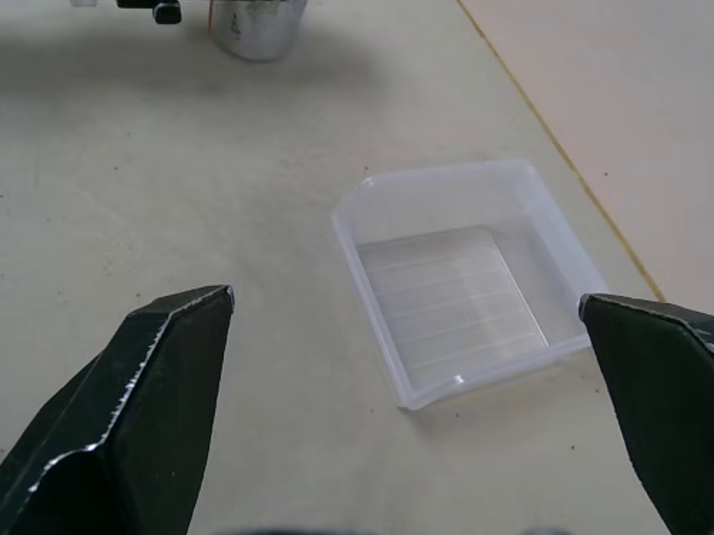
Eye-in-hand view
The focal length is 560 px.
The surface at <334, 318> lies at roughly 25.7 cm from the camera.
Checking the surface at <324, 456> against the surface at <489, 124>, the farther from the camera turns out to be the surface at <489, 124>.
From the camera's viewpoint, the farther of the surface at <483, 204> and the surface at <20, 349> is the surface at <483, 204>.
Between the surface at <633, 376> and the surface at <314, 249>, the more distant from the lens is the surface at <314, 249>.
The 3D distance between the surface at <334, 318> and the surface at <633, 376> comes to 17.9 cm.
